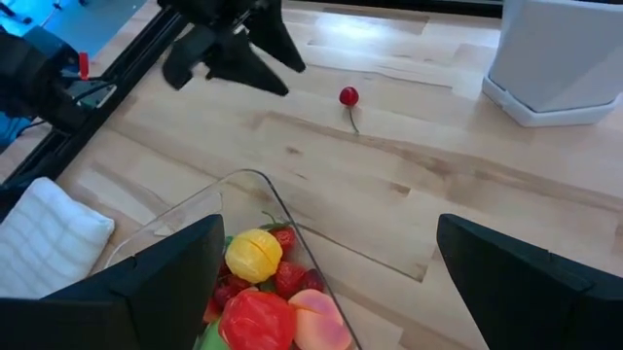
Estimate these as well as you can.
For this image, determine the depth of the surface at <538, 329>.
2.7 in, roughly.
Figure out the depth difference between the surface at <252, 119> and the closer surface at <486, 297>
14.6 in behind.
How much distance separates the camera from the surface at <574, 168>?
12.0 in from the camera.
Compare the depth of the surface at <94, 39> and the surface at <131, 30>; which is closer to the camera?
The nearer one is the surface at <131, 30>.
